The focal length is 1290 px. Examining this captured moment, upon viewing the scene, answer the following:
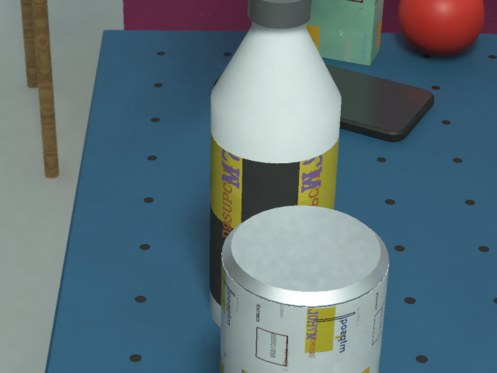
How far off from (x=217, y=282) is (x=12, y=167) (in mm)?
1952

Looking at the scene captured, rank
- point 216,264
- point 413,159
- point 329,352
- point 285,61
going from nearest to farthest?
1. point 329,352
2. point 285,61
3. point 216,264
4. point 413,159

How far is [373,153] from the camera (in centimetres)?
85.1

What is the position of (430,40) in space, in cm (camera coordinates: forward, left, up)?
(94.3, -13.3, 10.7)

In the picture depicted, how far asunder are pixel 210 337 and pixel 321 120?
0.14 m

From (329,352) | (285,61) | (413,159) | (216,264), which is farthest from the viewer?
(413,159)

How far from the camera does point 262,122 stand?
2.012ft

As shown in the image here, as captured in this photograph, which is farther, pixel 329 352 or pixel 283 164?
pixel 283 164

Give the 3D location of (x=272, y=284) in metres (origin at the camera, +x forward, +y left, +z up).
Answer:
(0.546, -0.010, -0.041)

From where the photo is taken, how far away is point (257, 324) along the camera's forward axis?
0.55 metres

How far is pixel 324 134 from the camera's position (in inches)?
24.64

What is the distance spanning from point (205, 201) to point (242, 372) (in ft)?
0.78

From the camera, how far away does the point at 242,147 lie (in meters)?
0.62

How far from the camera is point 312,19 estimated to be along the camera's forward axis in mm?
951

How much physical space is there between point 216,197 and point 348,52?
33.0 cm

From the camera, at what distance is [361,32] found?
3.094ft

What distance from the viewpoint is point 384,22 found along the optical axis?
4.505 feet

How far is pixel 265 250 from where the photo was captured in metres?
0.57

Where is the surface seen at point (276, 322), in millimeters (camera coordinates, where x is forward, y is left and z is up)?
(549, -12, -58)

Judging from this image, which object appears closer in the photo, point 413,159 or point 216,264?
point 216,264

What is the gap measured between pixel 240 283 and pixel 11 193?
2.00 m

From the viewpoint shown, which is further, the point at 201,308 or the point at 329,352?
the point at 201,308

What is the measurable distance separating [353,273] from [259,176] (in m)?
0.09
